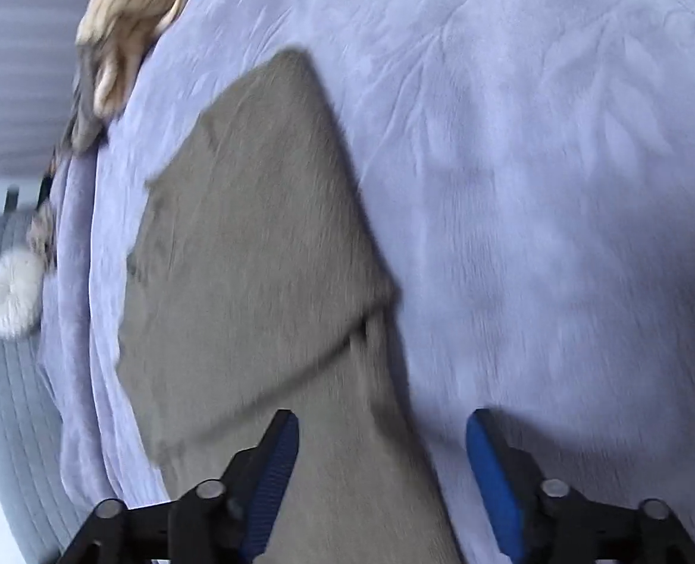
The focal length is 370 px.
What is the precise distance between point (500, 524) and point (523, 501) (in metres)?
0.011

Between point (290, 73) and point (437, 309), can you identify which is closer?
point (437, 309)

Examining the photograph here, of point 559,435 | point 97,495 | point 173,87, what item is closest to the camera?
point 559,435

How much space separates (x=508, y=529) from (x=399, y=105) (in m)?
0.148

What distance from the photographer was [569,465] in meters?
0.093

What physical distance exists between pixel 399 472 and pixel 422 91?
0.152 metres

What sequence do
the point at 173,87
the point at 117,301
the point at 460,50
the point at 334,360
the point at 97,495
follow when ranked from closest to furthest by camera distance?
the point at 460,50 → the point at 334,360 → the point at 173,87 → the point at 117,301 → the point at 97,495

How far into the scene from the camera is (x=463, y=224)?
0.402 feet

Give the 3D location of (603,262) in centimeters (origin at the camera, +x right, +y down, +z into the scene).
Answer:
(7.5, -0.8, 8.9)

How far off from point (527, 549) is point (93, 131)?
73.1cm

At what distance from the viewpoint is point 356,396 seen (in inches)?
5.83

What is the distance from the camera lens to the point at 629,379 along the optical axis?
0.082 metres

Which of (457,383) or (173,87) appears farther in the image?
(173,87)

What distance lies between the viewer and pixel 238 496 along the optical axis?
2.82 inches

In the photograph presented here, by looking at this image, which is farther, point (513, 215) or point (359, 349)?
point (359, 349)

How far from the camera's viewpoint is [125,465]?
56.1 centimetres

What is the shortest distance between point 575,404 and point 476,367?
3.7cm

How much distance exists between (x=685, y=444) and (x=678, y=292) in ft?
0.158

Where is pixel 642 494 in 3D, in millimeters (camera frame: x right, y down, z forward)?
(95, 66, 74)

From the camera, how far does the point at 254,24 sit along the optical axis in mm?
203

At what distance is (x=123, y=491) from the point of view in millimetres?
662

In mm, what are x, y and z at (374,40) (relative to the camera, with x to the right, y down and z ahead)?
(9, -112, 142)

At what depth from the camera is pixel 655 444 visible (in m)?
0.074
